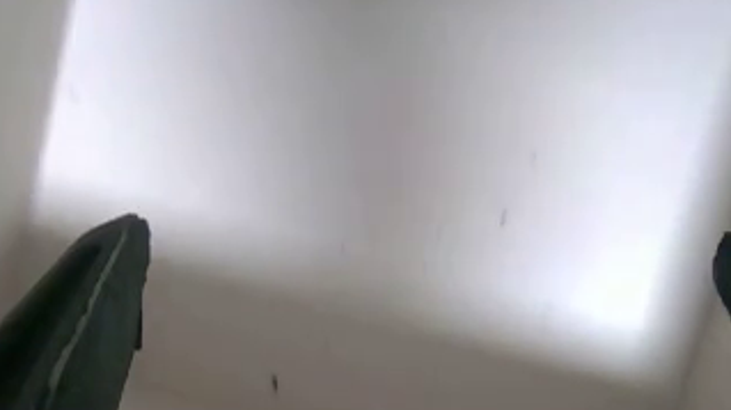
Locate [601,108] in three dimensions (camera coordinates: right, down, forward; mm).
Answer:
(107, -43, 343)

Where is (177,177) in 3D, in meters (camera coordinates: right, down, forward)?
(-0.088, -0.012, 0.355)

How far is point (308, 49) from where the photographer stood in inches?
13.65

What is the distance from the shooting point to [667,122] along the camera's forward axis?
13.47 inches

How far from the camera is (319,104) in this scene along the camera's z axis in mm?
349

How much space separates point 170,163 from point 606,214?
20.4 cm

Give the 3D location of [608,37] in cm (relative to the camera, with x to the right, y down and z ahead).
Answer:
(10.9, -7.4, 33.9)

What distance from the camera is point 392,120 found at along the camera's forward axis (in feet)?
1.144

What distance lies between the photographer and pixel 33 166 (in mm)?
352

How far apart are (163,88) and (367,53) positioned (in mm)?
94

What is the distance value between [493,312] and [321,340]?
0.084 m

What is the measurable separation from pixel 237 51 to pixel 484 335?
0.576ft

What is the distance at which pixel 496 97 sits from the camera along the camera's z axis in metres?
0.345

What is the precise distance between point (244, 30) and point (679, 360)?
25.6 cm

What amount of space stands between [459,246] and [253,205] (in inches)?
3.89

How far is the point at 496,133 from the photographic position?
0.347m

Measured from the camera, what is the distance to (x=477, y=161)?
1.145ft

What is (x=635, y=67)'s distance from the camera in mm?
340
